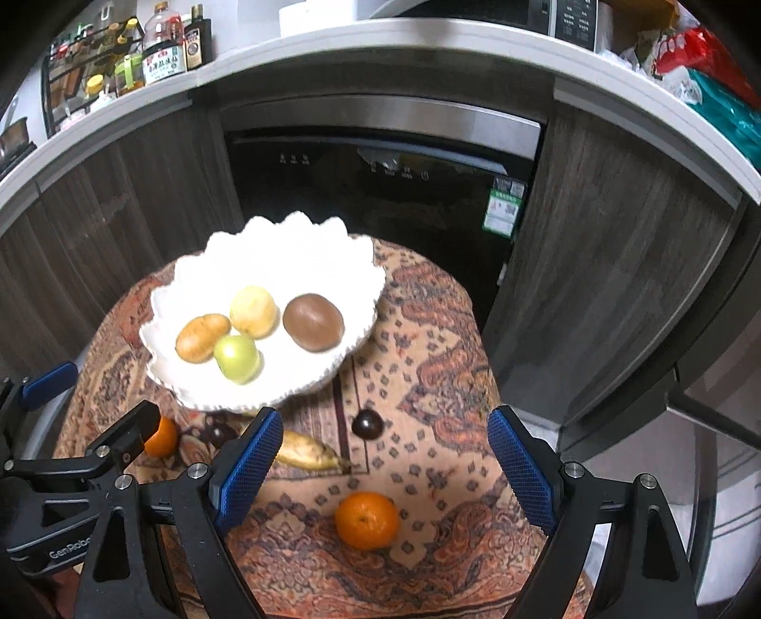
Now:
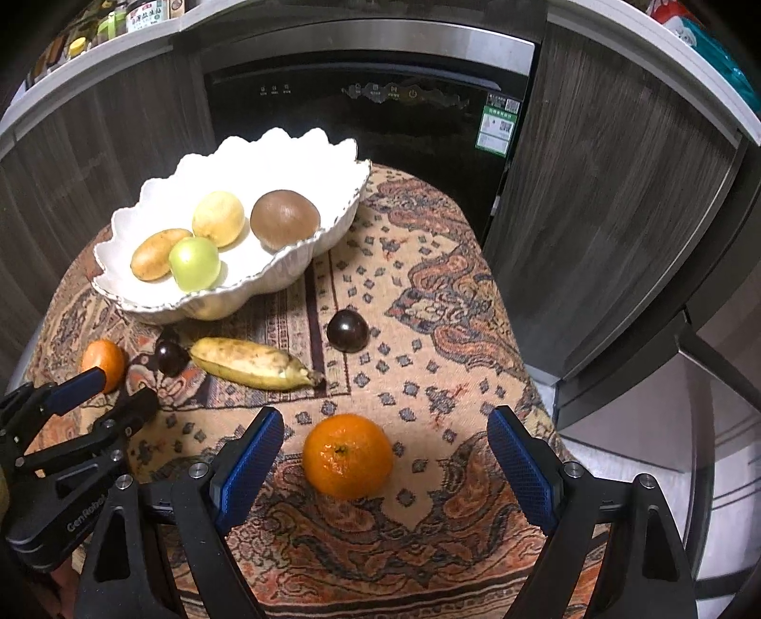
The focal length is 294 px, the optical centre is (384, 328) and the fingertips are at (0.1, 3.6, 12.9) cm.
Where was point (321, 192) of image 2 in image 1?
[342, 294]
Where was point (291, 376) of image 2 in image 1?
[325, 462]
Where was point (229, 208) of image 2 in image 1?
[263, 306]
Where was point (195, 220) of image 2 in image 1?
[233, 315]
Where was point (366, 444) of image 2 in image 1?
[380, 510]
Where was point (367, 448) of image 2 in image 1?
[380, 513]
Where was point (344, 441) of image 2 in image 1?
[364, 508]
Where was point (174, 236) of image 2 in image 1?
[213, 323]
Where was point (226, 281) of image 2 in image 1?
[264, 370]
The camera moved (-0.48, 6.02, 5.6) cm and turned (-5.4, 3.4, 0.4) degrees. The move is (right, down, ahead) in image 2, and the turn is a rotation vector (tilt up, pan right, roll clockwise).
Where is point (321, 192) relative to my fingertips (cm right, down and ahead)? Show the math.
Match in image 1: (342, 294)
Lens distortion: too large to triangulate
Depth by eye: about 27.6 cm
Right of the camera: about -6.6 cm
Down from the camera: about -14.1 cm
From the fingertips = (right, down, depth) - fingertips = (-6.6, -14.1, 27.6) - (0.1, 3.6, 12.9) = (-6.7, -17.7, 14.7) cm
Would the fingertips close on that exact spot? no
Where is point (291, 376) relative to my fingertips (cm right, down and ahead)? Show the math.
Match in image 1: (325, 462)
Lens distortion: too large to triangulate
Depth by eye: about 16.8 cm
Right of the camera: about -5.6 cm
Down from the camera: about 2.9 cm
From the fingertips = (right, down, depth) - fingertips = (-5.6, 2.9, 16.8) - (0.1, 3.6, 12.9) = (-5.7, -0.7, 3.9) cm
Would the fingertips close on that exact spot? no
